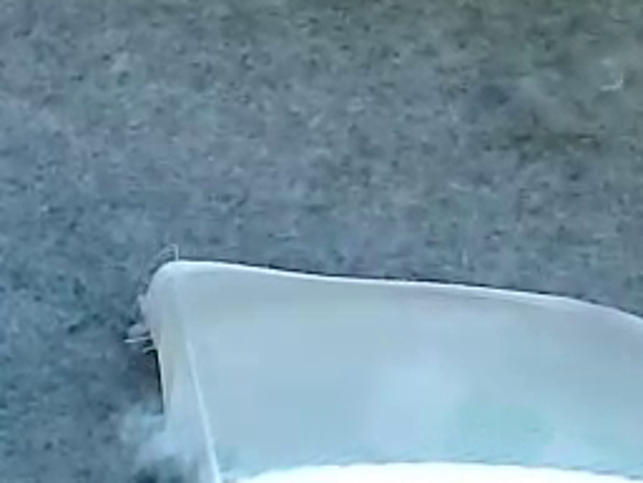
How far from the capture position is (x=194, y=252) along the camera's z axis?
1.044ft

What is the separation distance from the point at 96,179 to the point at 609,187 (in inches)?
5.85

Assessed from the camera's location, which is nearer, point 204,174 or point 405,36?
point 204,174

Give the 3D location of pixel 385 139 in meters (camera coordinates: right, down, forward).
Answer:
(0.019, -0.030, 0.344)

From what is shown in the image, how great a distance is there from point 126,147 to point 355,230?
0.238 ft

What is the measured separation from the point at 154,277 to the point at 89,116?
6.1cm

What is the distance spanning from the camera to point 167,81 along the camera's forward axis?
0.35 m

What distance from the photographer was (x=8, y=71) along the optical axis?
349 mm

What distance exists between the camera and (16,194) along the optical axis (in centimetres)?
32.6

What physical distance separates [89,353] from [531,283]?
4.85 inches

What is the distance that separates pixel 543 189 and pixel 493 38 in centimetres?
5.8

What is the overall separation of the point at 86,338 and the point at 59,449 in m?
0.03

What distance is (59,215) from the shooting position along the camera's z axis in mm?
323

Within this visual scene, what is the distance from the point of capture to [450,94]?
0.35 metres

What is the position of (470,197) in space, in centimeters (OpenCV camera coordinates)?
(4.3, -1.2, 33.4)

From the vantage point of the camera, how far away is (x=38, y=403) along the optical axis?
0.955 ft

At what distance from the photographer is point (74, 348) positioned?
300 mm

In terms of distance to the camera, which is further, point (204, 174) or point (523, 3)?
point (523, 3)

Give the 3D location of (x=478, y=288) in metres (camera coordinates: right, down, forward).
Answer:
(0.043, 0.013, 0.320)

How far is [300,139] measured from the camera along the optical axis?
34.2 cm
